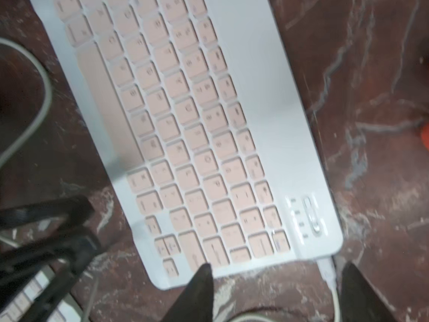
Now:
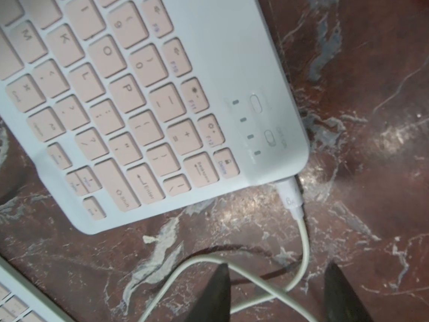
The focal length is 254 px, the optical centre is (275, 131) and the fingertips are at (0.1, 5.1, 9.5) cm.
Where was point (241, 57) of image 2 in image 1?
[300, 171]
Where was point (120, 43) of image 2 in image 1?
[217, 155]
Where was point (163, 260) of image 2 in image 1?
[216, 315]
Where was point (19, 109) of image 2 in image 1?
[132, 190]
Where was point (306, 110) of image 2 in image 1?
[341, 207]
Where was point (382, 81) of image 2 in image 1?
[395, 193]
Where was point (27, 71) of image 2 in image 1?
[146, 166]
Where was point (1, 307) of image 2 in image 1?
out of view
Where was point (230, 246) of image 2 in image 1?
[274, 307]
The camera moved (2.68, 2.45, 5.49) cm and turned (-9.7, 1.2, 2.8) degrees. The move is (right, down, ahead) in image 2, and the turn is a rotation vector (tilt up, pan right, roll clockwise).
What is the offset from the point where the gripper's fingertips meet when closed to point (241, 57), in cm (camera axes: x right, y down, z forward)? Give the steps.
In image 1: (300, 171)
Lens distortion: small, but non-square pixels can throw off triangulation
Estimated depth ≈ 10.7 cm
Right of the camera ≈ -1.4 cm
Down from the camera ≈ -2.9 cm
Offset = (right, down, depth) - fingertips = (-1.4, -2.9, 10.7) - (0.1, 5.1, 9.5) = (-1.5, -8.0, 1.2) cm
Between the fingers? no
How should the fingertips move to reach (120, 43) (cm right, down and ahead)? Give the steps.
In image 1: (217, 155)
Lens distortion: small
Corrected for the turn = (217, 155) rotated by (9.7, -1.2, -2.8) degrees = (212, 115)
Shift in x = 212 - 120 = 92 px
Pixels from centre = 212 - 275 = -63 px
Depth = (focal length * move right - pixels from centre * move ahead) / shift = (254 * 2.68 - (-63) * 5.49) / 92 = (680.72 - (-345.87)) / 92 = 1026.59 / 92 = 11.2 cm
Right of the camera ≈ -6.8 cm
Down from the camera ≈ -3.6 cm
Offset = (right, down, depth) - fingertips = (-6.8, -3.6, 11.2) - (0.1, 5.1, 9.5) = (-6.9, -8.7, 1.7) cm
Between the fingers? no
